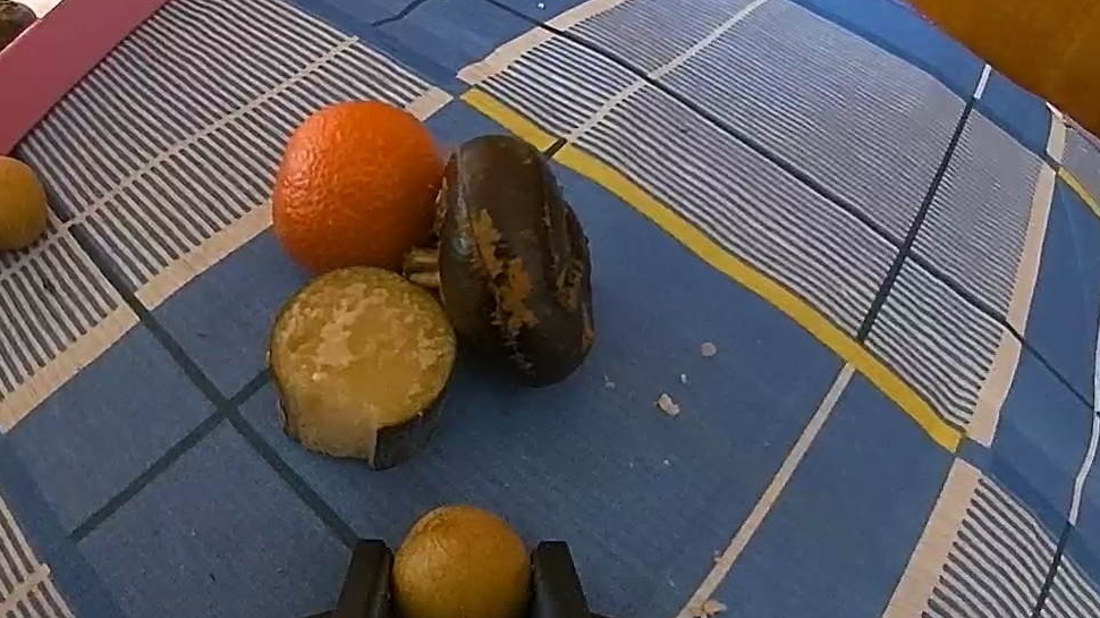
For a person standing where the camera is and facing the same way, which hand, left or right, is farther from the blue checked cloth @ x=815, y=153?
left
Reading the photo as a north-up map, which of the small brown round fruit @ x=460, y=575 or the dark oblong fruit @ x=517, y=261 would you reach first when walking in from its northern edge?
the dark oblong fruit
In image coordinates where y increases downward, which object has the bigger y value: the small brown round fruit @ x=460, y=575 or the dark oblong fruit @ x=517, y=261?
the small brown round fruit
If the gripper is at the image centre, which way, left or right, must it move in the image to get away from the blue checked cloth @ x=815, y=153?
left
